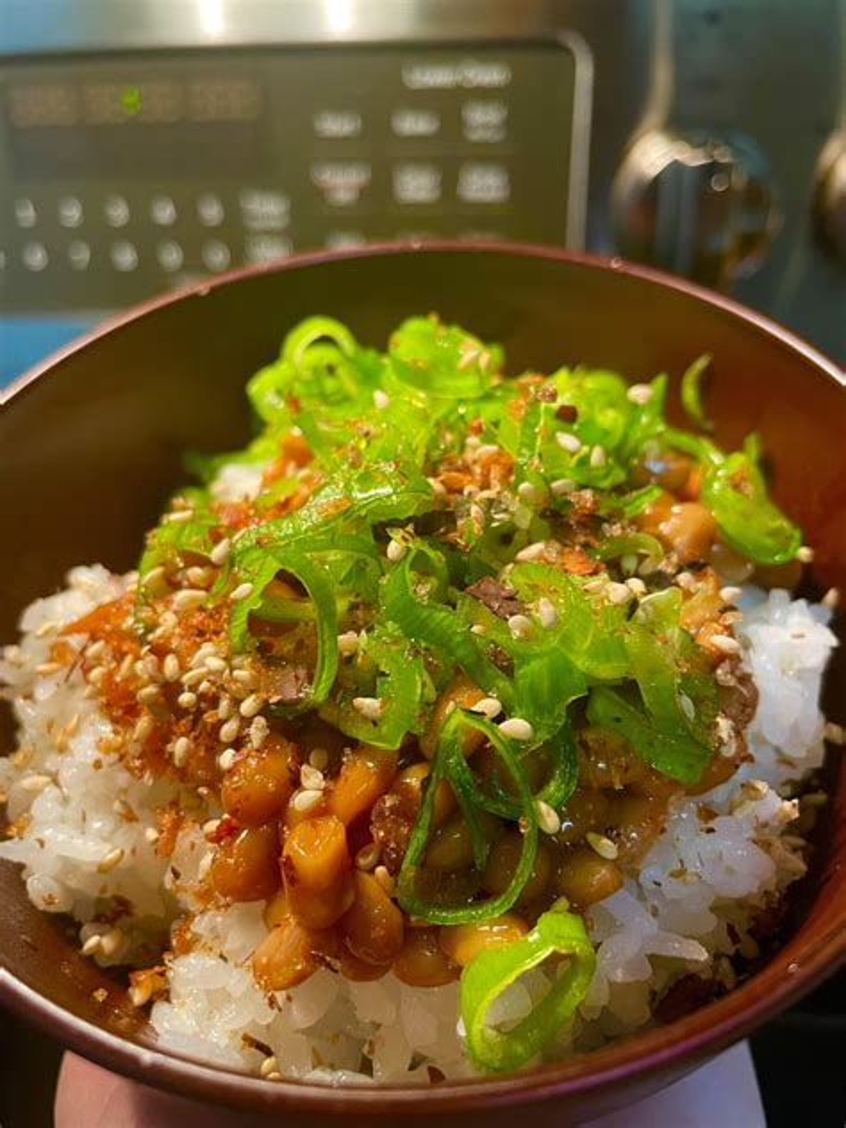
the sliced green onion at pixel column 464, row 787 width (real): 0.014 m
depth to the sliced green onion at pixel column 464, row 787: 0.210 m
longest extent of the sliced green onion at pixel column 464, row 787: 0.025 m
